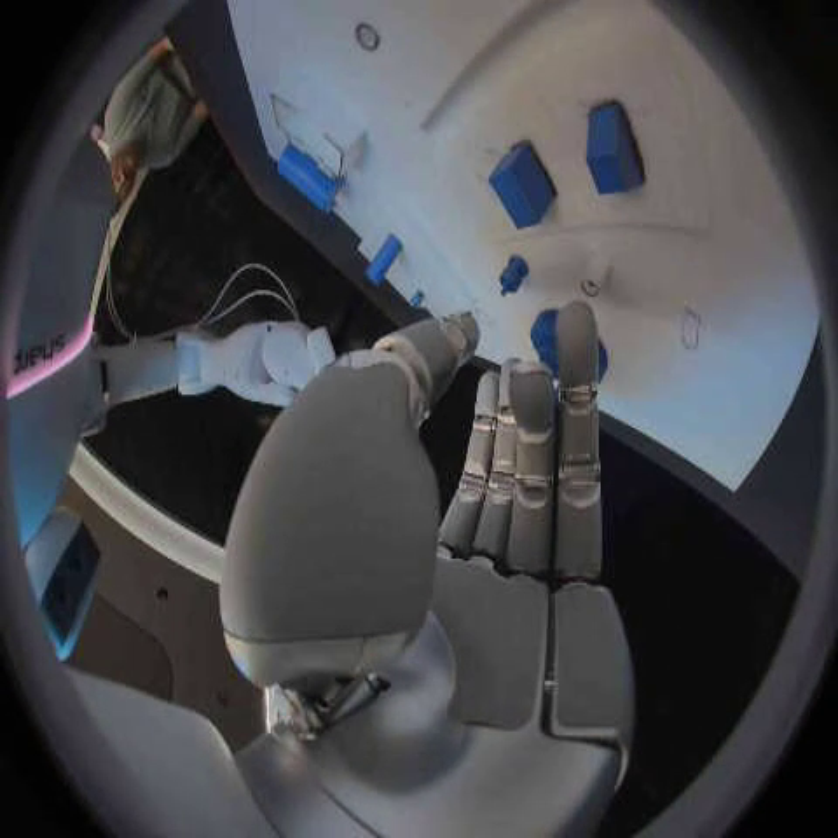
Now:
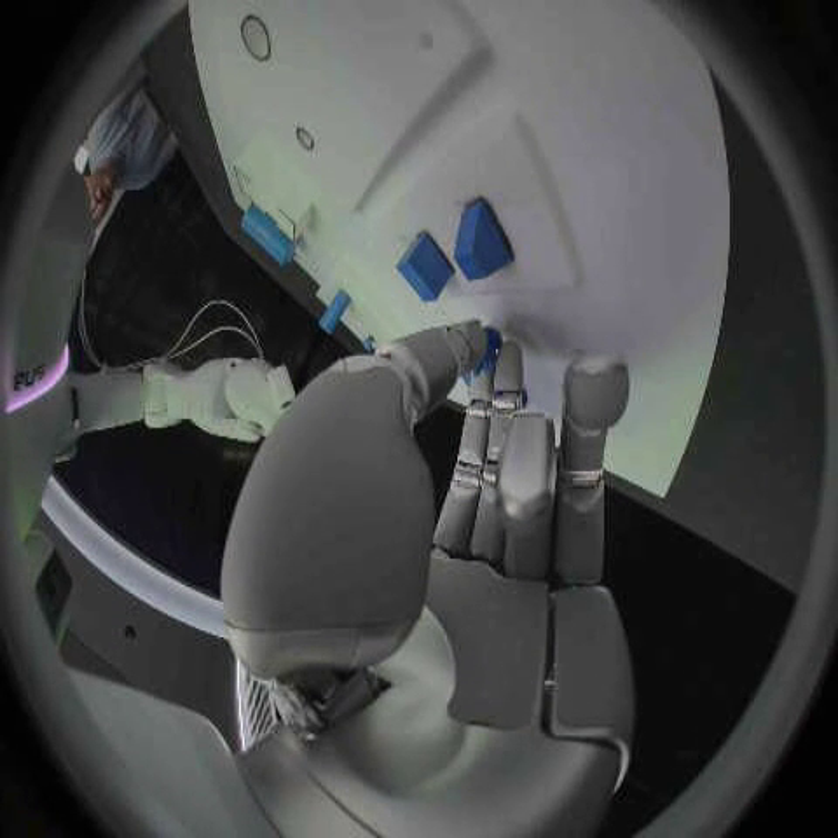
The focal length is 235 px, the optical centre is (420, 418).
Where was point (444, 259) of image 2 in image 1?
[547, 177]
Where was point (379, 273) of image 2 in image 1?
[447, 205]
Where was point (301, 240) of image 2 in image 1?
[344, 182]
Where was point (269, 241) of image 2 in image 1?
[309, 185]
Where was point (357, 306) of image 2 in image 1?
[408, 254]
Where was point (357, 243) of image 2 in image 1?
[419, 171]
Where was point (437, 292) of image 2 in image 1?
[539, 215]
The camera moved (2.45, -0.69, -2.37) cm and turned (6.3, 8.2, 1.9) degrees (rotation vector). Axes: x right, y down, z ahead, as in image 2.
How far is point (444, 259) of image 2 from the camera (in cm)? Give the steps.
In image 1: (547, 177)
Lens distortion: too large to triangulate
Depth ~ 10.3 cm
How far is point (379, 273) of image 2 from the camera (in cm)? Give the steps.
In image 1: (447, 205)
Lens distortion: too large to triangulate
Depth ~ 16.6 cm
